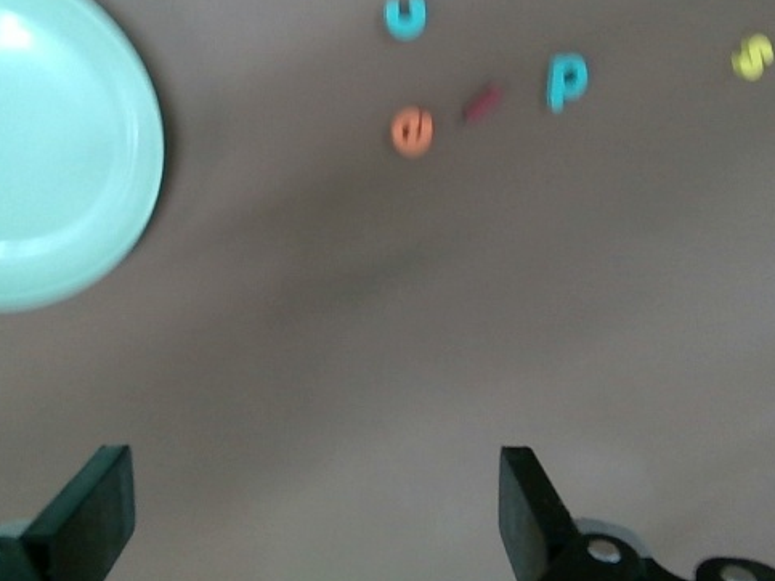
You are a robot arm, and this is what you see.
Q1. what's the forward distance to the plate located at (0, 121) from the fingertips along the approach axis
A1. roughly 195 millimeters

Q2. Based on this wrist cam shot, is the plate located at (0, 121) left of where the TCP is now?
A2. yes

